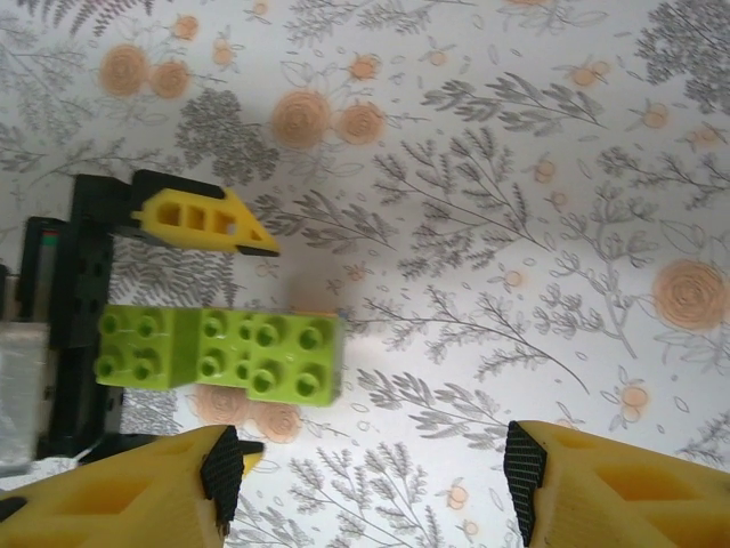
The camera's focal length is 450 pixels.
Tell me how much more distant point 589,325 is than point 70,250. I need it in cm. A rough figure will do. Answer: approx. 8 cm
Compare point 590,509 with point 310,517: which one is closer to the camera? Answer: point 590,509
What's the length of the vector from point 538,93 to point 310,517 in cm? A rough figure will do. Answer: approx. 30 cm
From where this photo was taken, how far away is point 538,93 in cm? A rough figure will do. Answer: approx. 27 cm
